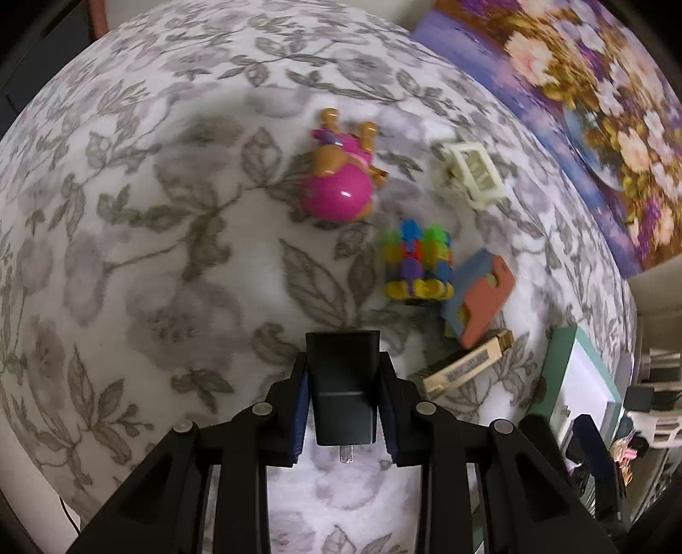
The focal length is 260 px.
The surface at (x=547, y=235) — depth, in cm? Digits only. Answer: 21
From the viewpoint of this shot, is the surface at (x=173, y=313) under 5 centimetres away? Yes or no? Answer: no
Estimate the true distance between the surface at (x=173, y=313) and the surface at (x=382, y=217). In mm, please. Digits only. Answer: 139
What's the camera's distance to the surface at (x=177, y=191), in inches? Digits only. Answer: 5
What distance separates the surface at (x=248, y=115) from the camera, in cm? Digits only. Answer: 15
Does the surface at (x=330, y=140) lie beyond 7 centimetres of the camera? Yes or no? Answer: yes
